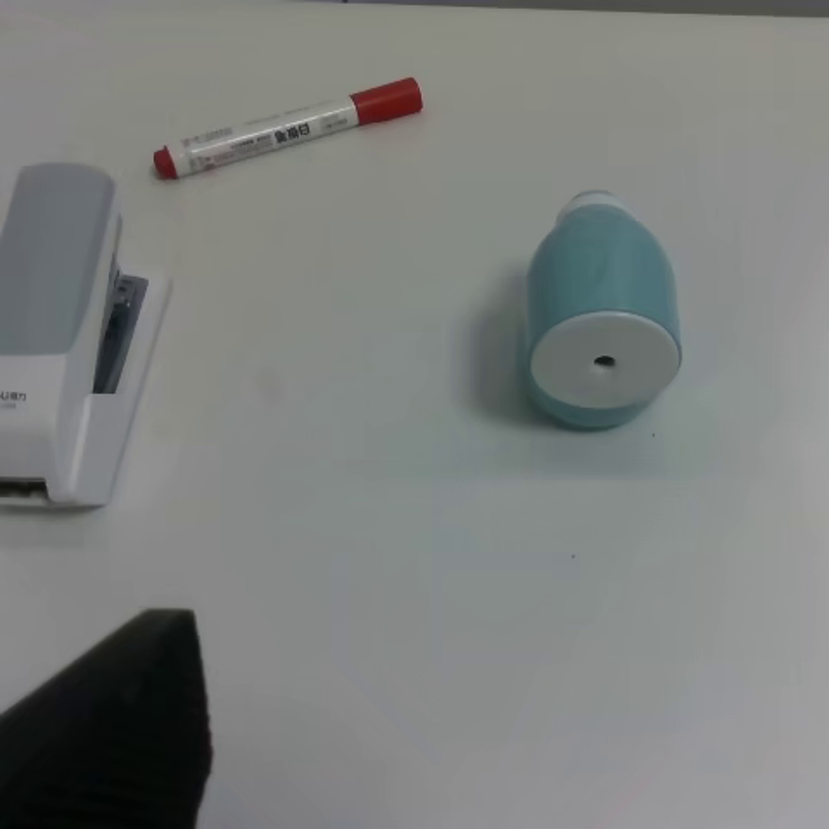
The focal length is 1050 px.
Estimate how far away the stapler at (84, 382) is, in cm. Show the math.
Actual size ≈ 13.8 cm
Edge pixels: (84, 166), (84, 505)
Size in the image = 505 - 166 = 339 px
Distance = focal length · actual size / size in the image = 1050 · 13.8 / 339 = 42.7 cm
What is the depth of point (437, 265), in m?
0.524
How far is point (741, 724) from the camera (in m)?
0.393
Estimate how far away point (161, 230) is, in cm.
52.5
